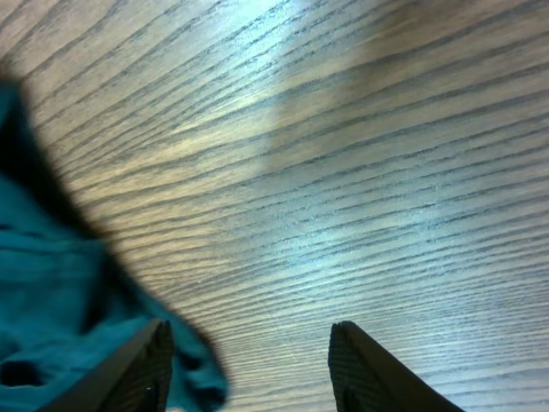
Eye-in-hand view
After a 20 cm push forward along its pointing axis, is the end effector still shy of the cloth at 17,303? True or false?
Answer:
False.
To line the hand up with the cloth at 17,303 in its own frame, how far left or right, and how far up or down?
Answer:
Left 5.2 in, down 2.6 in.
